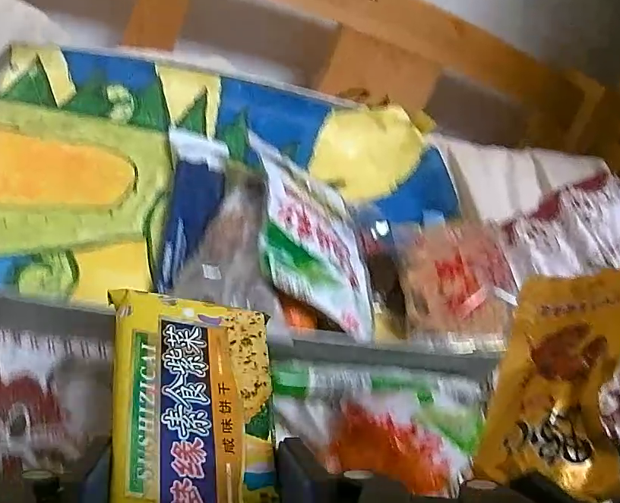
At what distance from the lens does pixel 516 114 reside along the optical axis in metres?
0.63

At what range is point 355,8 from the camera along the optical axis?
49.5cm

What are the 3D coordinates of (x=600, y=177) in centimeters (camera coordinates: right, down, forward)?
(28.7, -7.7, 49.9)

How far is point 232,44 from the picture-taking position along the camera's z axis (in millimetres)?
507

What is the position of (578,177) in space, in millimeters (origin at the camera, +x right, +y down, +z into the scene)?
(264, -76, 504)

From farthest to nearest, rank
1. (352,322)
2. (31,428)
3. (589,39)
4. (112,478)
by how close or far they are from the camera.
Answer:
(589,39) > (352,322) > (31,428) > (112,478)

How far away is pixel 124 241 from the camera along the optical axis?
12.61 inches

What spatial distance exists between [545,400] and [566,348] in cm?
2.0

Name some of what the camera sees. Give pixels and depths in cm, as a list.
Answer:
- yellow biscuit packet [194,441]: 14.1 cm
- grey tray [12,305]: 23.6 cm

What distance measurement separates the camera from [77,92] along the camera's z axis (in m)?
0.40

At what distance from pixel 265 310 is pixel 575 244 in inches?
12.44

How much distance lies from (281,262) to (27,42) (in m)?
0.29

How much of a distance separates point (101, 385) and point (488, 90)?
1.736ft

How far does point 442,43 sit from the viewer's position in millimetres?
538

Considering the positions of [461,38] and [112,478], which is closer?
[112,478]

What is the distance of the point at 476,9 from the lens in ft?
1.97

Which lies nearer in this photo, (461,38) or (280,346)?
(280,346)

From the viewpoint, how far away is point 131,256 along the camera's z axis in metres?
0.31
